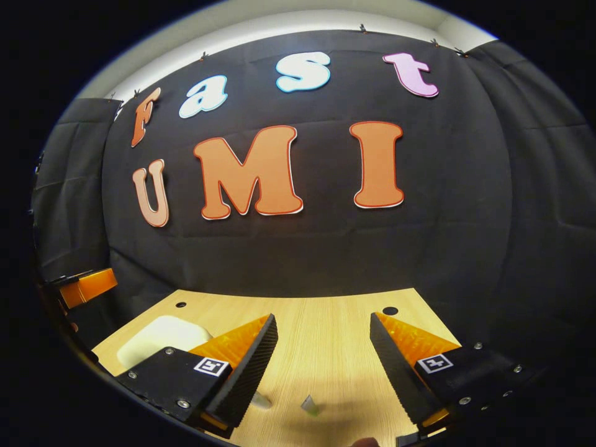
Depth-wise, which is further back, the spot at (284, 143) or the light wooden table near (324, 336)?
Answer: the spot at (284, 143)
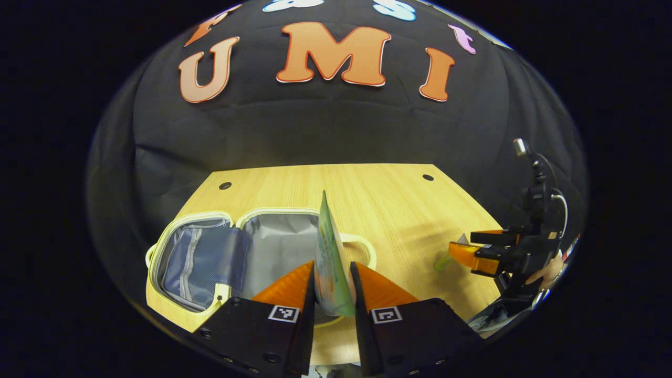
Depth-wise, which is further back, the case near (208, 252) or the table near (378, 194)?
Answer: the table
